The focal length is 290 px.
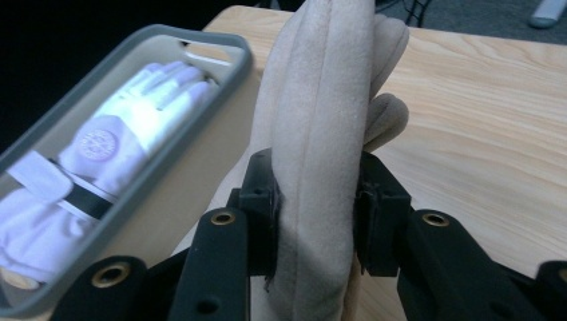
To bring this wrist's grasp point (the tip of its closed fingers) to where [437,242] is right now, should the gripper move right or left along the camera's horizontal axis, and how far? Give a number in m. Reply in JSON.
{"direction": "right", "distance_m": 0.024}

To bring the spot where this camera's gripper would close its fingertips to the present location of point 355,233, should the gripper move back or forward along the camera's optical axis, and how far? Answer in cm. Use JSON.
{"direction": "back", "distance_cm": 2.8}

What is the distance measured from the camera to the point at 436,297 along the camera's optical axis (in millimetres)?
55

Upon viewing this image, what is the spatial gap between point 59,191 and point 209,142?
12.8 cm

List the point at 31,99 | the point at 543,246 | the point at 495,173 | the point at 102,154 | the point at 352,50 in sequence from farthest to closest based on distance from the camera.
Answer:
the point at 31,99 > the point at 102,154 > the point at 495,173 > the point at 543,246 > the point at 352,50

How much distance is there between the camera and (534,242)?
0.600 feet

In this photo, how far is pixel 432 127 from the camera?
0.25 m

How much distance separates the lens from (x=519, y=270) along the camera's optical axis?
17.8cm

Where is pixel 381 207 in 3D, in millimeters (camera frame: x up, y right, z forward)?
(-12, 25, 73)

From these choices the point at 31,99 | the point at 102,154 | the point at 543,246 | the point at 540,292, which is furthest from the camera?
the point at 31,99

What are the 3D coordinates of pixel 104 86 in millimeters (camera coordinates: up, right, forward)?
(85, -206, 334)

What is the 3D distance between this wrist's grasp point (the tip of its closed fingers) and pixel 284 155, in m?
0.03

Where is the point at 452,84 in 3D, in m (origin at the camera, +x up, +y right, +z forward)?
(0.069, 0.156, 0.266)

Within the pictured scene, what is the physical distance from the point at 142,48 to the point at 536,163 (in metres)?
0.40

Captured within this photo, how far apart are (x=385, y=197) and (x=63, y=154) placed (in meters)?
0.29

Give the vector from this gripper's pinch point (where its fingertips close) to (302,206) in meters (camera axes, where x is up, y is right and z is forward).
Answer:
(-0.006, -0.003, -0.034)

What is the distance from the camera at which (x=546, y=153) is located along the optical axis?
209 mm

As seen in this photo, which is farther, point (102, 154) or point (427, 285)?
point (102, 154)

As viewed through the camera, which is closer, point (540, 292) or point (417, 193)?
point (540, 292)

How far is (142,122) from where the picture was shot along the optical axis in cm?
27.1

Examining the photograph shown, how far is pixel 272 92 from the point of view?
10.0 cm

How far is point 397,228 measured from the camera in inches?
2.90

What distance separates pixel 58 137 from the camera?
12.36 inches

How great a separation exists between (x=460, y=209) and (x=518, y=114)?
3.82 inches

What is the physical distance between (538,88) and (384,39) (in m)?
0.23
